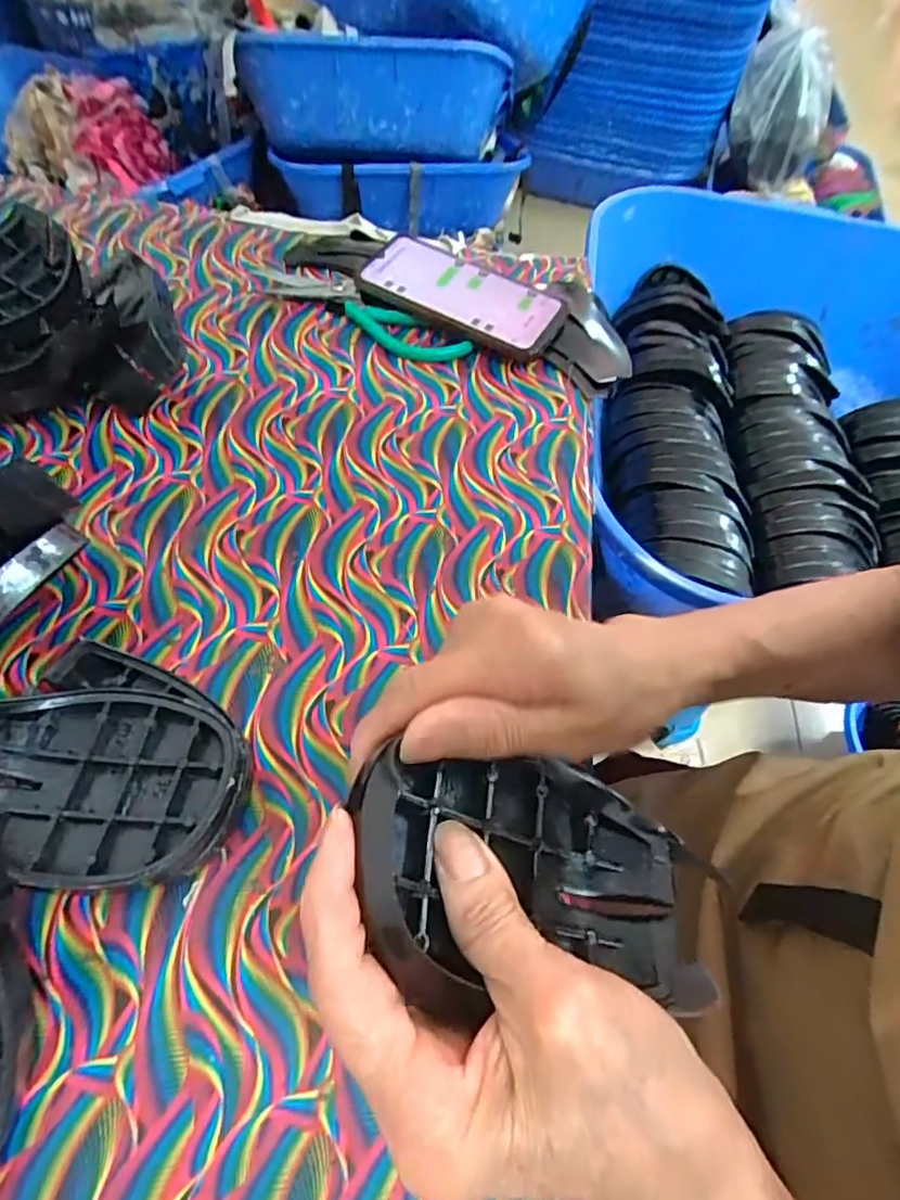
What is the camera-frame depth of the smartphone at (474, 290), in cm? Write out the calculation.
Opposite edges: (371, 260), (554, 337)
Physical size across the line of sight ≈ 15.7 cm
Size in pixels = √((554 - 371)² + (337 - 260)²) = 199 px
Focal length ≈ 610 px
Depth = focal length × physical size / size in pixels = 610 × 15.7 / 199 = 48.1 cm
